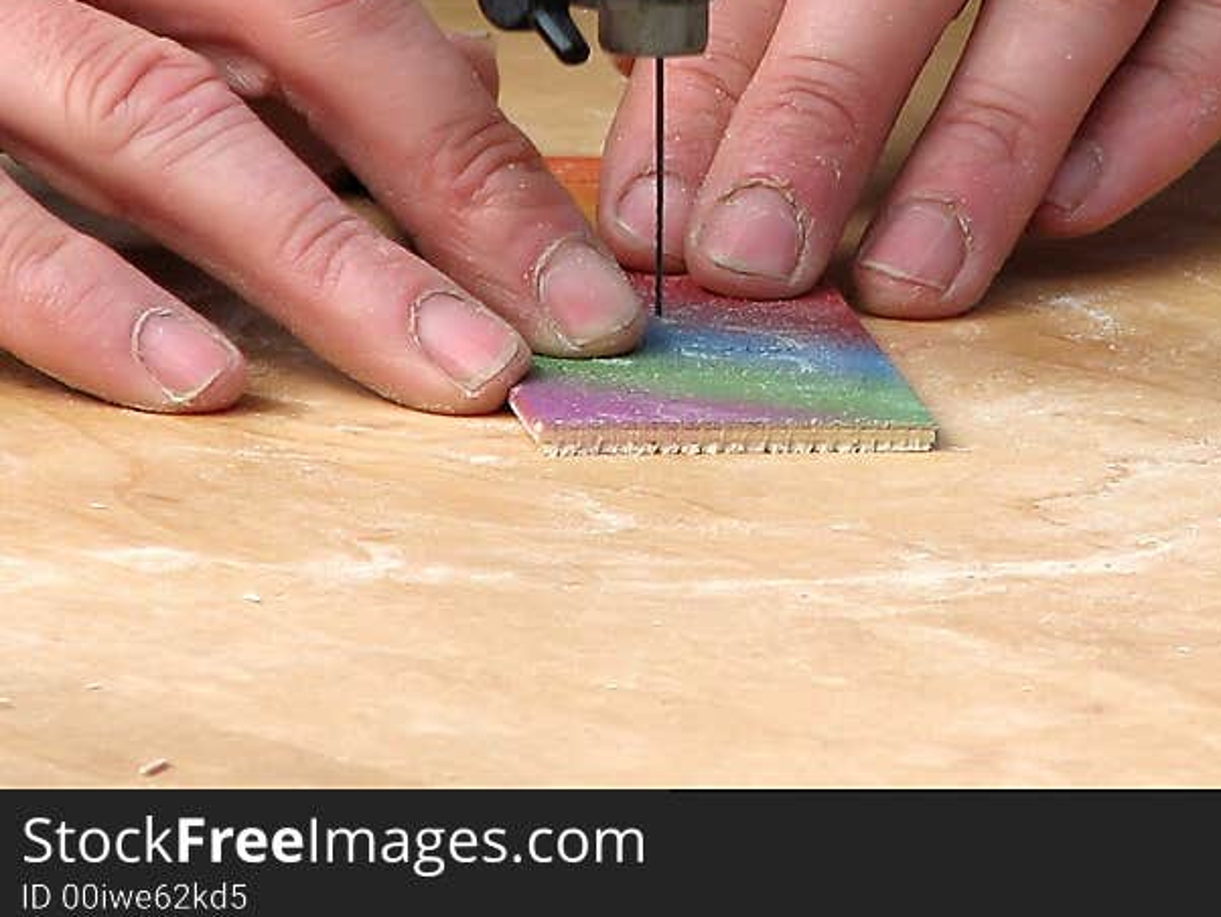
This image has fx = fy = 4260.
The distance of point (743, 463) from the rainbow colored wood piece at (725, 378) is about 28mm.
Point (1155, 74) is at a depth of 687mm.
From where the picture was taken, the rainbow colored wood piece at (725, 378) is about 604mm away.
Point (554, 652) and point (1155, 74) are 210mm apart.
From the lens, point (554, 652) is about 507mm away.
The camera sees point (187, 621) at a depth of 515mm.
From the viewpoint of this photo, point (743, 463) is 578mm away.
